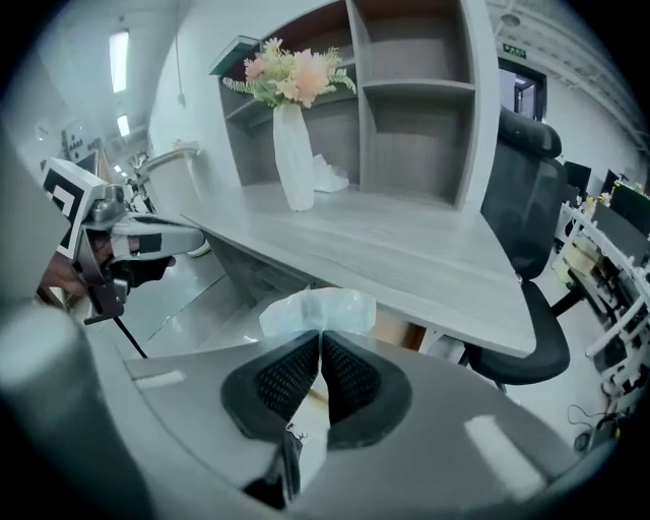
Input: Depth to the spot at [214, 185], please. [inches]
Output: 44.2 in
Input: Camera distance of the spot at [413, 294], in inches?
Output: 5.5 in
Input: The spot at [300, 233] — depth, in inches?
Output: 10.1 in
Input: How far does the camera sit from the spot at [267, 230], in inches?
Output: 11.0 in
